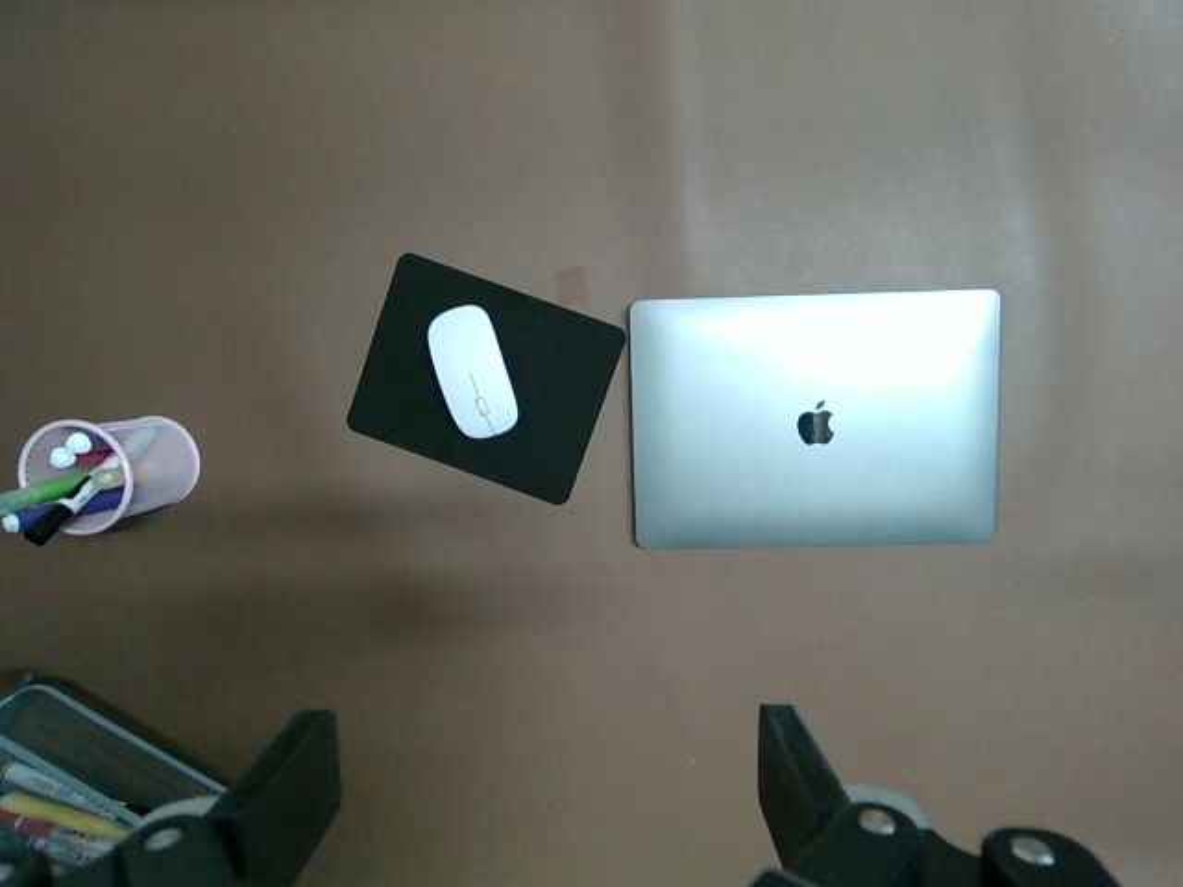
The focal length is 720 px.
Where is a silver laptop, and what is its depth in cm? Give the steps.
Position in the image: (803, 420)
Opposite edges: (632, 424), (996, 415)
Apparent size = sqrt((996 - 632)^2 + (424 - 415)^2) = 364 px
Physical size: about 30.1 cm
Depth = focal length * physical size / apparent size = 720 * 30.1 / 364 = 59.5 cm
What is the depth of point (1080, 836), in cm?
62.6
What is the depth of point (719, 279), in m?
0.60
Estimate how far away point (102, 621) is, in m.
0.67
